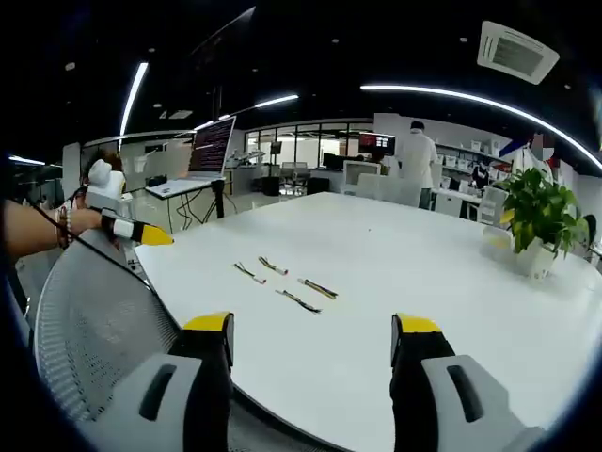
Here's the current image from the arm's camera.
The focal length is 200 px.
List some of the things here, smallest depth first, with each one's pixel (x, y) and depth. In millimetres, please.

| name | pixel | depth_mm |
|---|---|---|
| small white desk | [313, 285] | 357 |
| small white desk | [172, 187] | 597 |
| computer monitor | [210, 144] | 717 |
| office chair | [399, 190] | 1179 |
| small white desk | [474, 200] | 2189 |
| office chair | [352, 169] | 2350 |
| computer monitor | [368, 142] | 3367 |
| computer monitor | [334, 162] | 4648 |
| computer monitor | [276, 147] | 4976 |
| office chair | [301, 174] | 5557 |
| office chair | [287, 169] | 5676 |

